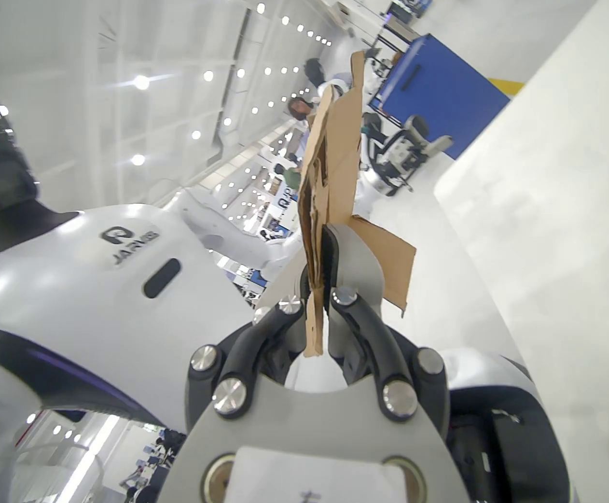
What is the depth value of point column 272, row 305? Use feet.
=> 0.3
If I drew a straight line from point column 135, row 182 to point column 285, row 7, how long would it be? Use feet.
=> 16.7
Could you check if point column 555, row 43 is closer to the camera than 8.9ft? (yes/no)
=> Yes
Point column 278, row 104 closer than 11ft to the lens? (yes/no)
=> No
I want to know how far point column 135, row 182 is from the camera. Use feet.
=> 15.2
